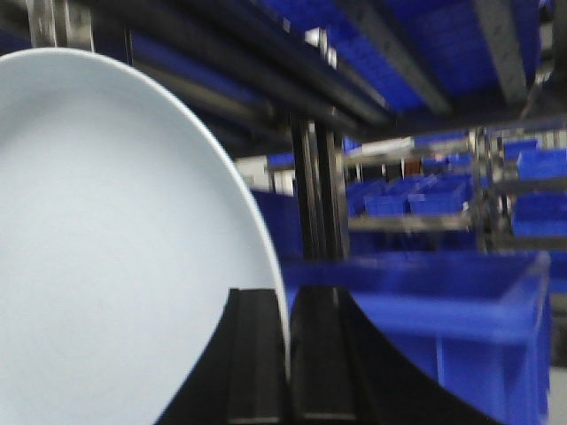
How far is the plain white round plate at (116, 249) to point (136, 278)? 0.5 inches
How far does the camera sit from point (42, 276)? 7.0 inches
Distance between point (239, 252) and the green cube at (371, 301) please This image doesn't seem to have a green cube in it.
